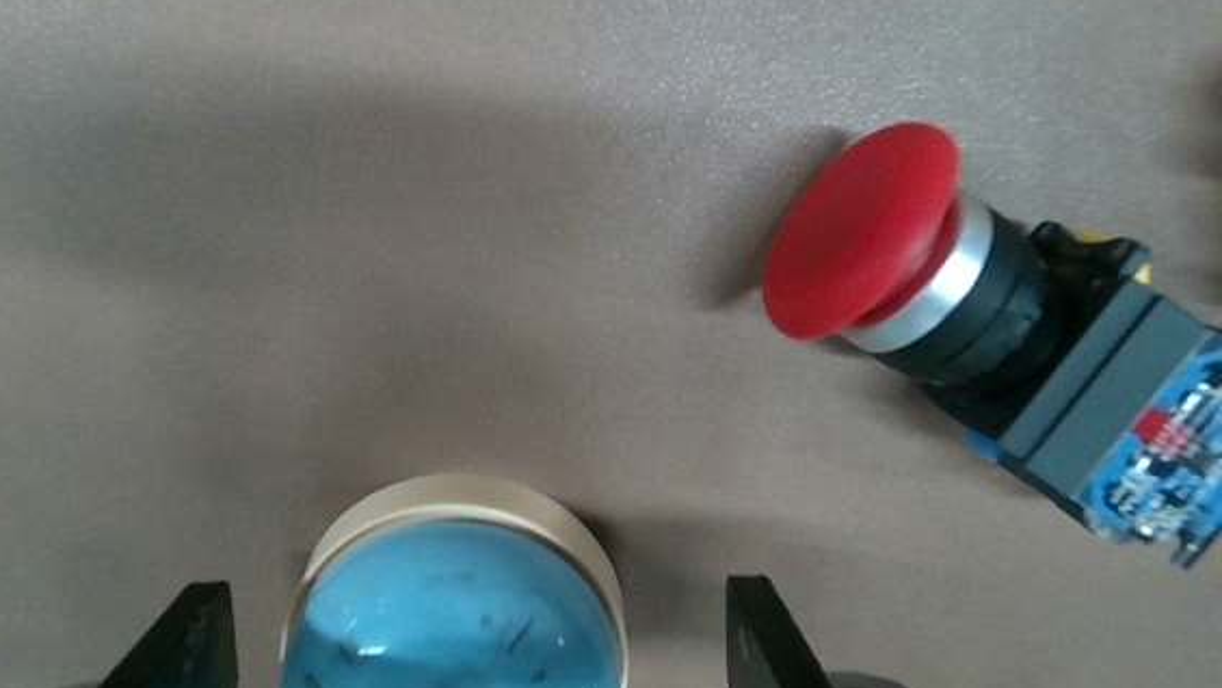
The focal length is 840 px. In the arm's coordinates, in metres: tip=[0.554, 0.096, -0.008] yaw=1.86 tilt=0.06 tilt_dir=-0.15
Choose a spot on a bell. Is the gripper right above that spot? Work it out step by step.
Bell: at (455, 678)
Going straight down, the gripper lands at: (479, 593)
Offset right in the image ≈ -0.001 m
Offset up in the image ≈ 0.007 m (measured in the arm's xy plane; from this camera angle, the point appears below the landing spot)
Image right, in the arm's axes = (cos(yaw), sin(yaw)) = (cos(1.86), sin(1.86)) = (-0.285, 0.958)
Image up, in the arm's axes = (-sin(yaw), cos(yaw)) = (-0.958, -0.285)
Move = offset right × image right + offset up × image up = -0.001 × (-0.285, 0.958) + 0.007 × (-0.958, -0.285) = (-0.006, -0.003) m
Goal = tip + move = (0.554, 0.096) + (-0.006, -0.003) = (0.548, 0.093) m
Distance to move = √((-0.006)² + (-0.003)²) = 0.007 m
Lined up (within 0.02 m)? 0.007 < 0.02, so yes
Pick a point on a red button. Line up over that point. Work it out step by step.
Red button: at (866, 232)
Going straight down, the gripper lands at: (479, 593)
Offset right in the image ≈ 0.058 m
Offset up in the image ≈ 0.073 m
Image right, in the arm's axes = (cos(yaw), sin(yaw)) = (cos(1.86), sin(1.86)) = (-0.285, 0.958)
Image up, in the arm's axes = (-sin(yaw), cos(yaw)) = (-0.958, -0.285)
Move = offset right × image right + offset up × image up = 0.058 × (-0.285, 0.958) + 0.073 × (-0.958, -0.285) = (-0.086, 0.035) m
Goal = tip + move = (0.554, 0.096) + (-0.086, 0.035) = (0.468, 0.131) m
Distance to move = √((-0.086)² + 0.035²) = 0.093 m
Already lined up (within 0.02 m)? 0.093 ≥ 0.02, so no
